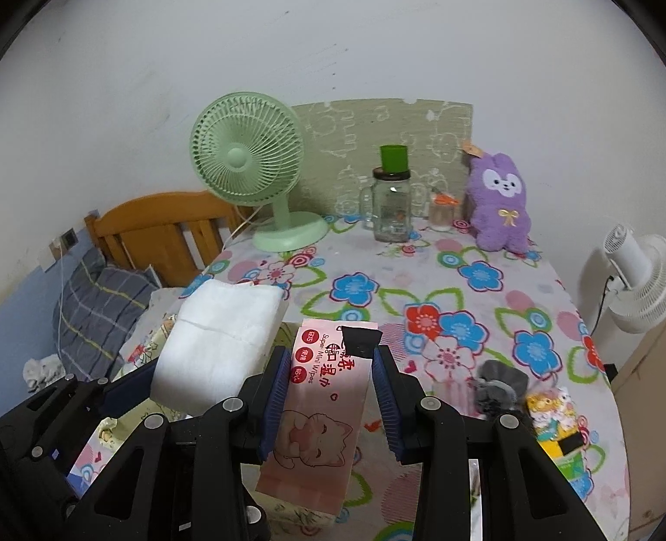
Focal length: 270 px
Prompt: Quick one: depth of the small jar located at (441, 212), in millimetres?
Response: Somewhere near 514 mm.

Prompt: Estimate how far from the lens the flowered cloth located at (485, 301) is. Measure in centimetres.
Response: It's about 35.1 cm away.

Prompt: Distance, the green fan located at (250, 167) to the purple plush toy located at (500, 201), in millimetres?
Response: roughly 459 mm

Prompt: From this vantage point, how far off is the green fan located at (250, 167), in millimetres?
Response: Approximately 401 mm.

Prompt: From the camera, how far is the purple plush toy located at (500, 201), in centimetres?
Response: It's 43.4 cm away.

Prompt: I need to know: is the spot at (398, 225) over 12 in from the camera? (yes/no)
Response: yes

